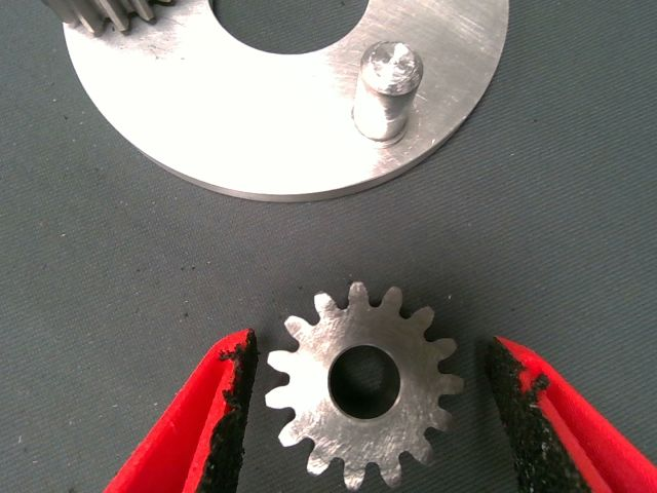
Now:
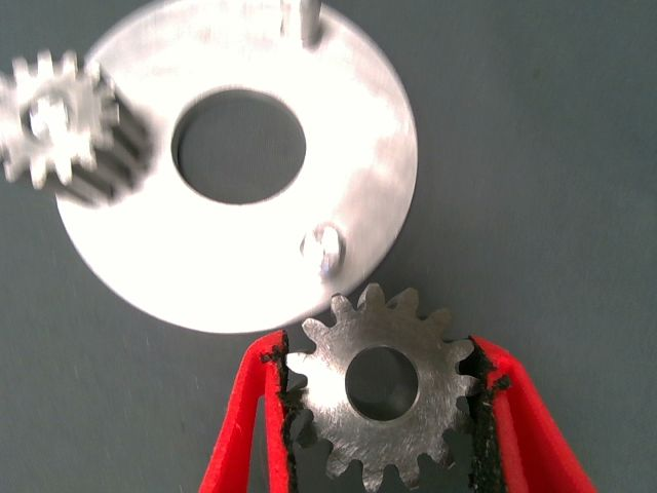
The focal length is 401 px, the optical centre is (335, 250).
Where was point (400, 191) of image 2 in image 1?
[485, 50]
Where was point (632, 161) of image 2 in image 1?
out of view
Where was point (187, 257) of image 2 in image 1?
[212, 104]
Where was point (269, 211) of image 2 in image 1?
[318, 59]
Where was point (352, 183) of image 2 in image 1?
[424, 35]
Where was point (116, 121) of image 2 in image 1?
out of view
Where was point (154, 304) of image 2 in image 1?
[166, 156]
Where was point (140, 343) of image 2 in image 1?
[144, 206]
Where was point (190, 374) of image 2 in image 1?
[202, 248]
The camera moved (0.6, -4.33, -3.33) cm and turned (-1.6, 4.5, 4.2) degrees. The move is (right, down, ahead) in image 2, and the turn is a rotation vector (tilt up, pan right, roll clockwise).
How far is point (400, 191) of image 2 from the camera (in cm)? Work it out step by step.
Same point in image 1: (485, 50)
Lens distortion: small
Corrected for the turn = (485, 50) rotated by (1.6, -4.5, -4.2) degrees = (437, 32)
Parallax in y = 32 - 191 = -159 px
Pixels from centre = 32 - 250 = -218 px
Depth = (focal length * move down - pixels from centre * move ahead) / parallax = (401 * (-4.33) - (-218) * (-3.33)) / (-159) = (-1736.33 - 725.94) / (-159) = -2462.27 / (-159) = 15.5 cm
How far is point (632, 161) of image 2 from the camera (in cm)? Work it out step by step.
Same point in image 1: out of view, so can't triangulate
Estimated depth: about 16.8 cm
